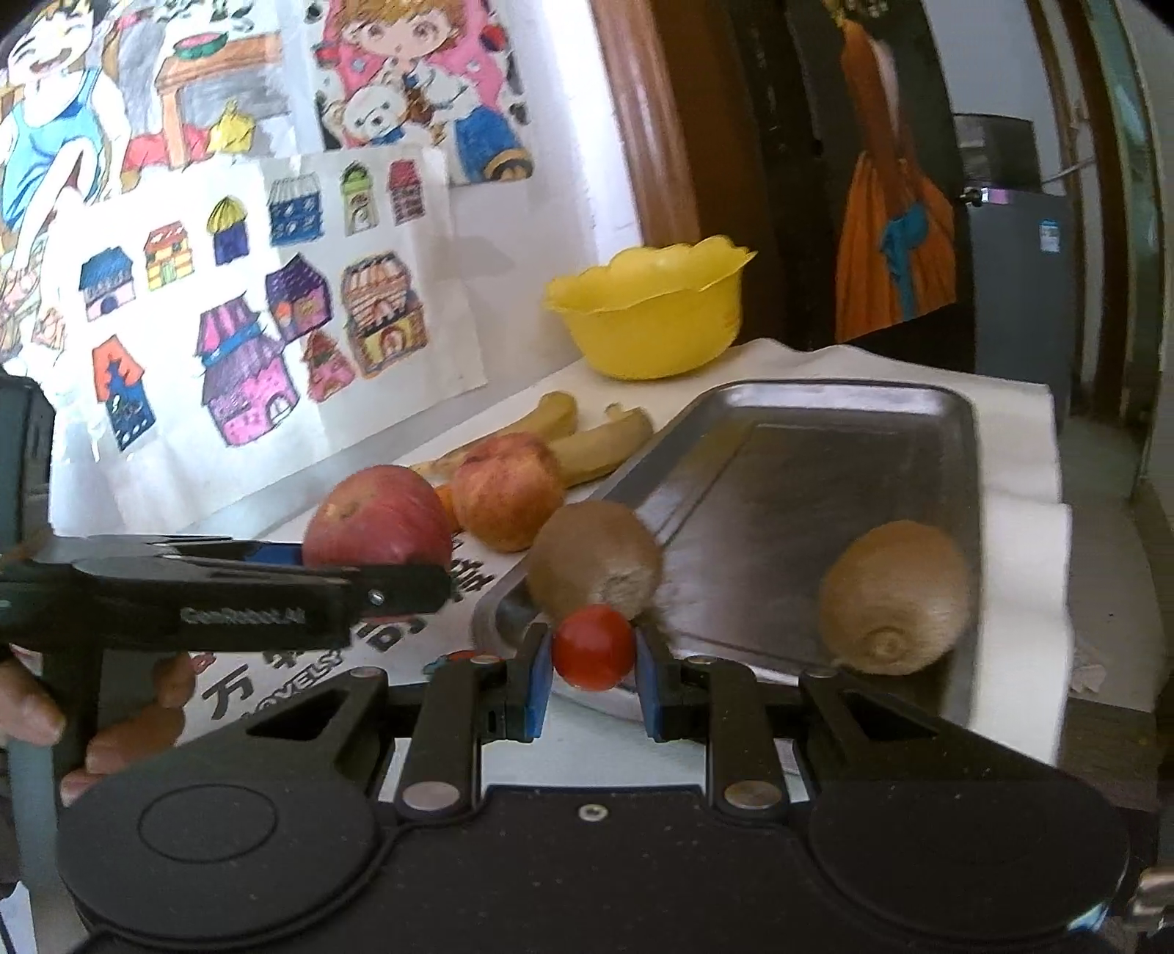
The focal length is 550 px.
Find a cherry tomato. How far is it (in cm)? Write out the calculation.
Pixel: (593, 650)
Edge pixels: (593, 605), (593, 690)
Size in pixels = 690 - 605 = 85 px
True size ~ 2.2 cm
Depth = focal length * true size / size in pixels = 550 * 2.2 / 85 = 14.2 cm
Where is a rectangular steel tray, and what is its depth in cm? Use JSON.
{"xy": [764, 478], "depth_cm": 31.3}
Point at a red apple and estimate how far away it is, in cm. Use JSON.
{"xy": [385, 514], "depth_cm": 19.8}
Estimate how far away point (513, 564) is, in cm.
29.2
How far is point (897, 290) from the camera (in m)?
0.900
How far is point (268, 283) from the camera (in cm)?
35.1
